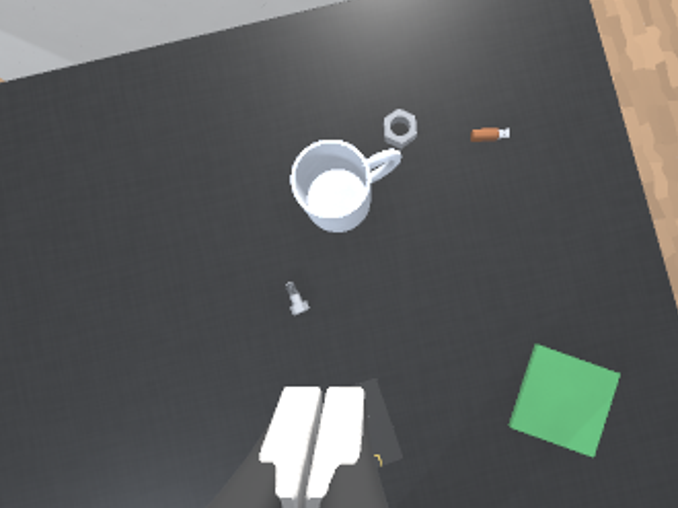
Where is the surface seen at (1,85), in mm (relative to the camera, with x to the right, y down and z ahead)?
(-359, -179, 512)

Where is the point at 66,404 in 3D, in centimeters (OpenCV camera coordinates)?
(-27.7, 15.5, 47.5)

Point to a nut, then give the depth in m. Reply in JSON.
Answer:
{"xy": [407, 122], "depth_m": 0.467}

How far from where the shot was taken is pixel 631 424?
43.2 centimetres

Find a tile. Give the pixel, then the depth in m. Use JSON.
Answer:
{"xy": [563, 400], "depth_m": 0.432}

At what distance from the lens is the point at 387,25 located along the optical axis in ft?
1.605

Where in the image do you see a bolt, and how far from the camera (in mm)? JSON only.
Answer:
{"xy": [296, 299], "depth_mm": 456}

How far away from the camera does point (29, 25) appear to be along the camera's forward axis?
34.16 inches

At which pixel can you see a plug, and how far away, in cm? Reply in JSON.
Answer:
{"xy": [487, 134], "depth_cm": 45.7}

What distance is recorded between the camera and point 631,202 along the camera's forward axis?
453mm

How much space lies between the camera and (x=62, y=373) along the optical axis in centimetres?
47.9

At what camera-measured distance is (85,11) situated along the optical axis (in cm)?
86.0

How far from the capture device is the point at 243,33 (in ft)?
1.638

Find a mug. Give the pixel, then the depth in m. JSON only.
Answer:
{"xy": [337, 182], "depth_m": 0.473}

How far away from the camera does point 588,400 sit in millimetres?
430

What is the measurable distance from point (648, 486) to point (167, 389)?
50.1 centimetres
